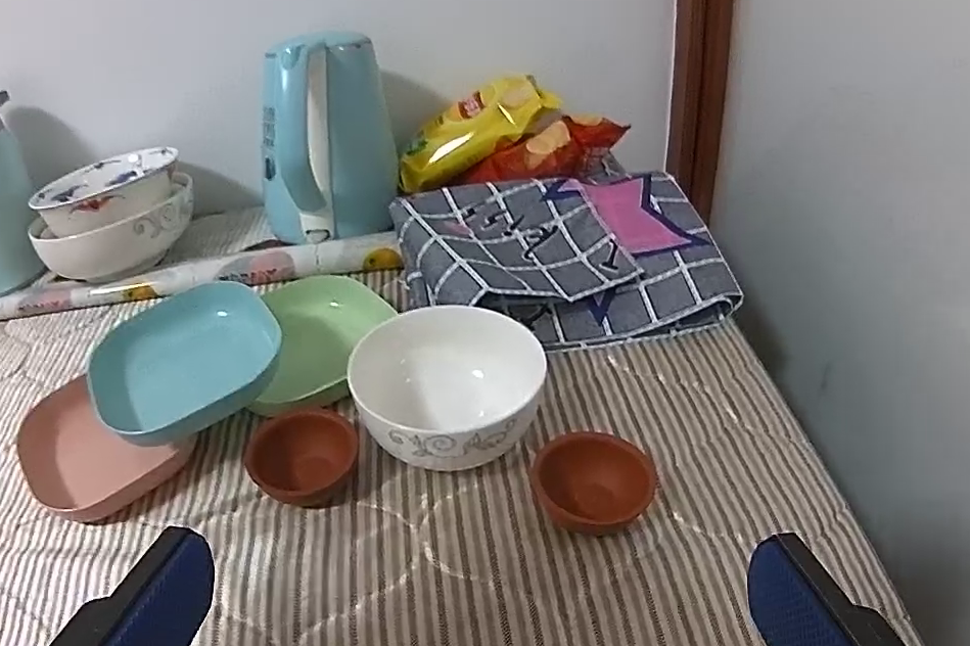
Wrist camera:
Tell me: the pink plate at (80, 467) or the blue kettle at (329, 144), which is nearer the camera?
The pink plate.
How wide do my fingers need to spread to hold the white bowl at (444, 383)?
0.118 metres.
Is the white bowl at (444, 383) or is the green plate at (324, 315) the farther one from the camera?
The green plate.
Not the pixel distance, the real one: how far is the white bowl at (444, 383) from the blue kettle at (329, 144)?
0.271 metres.
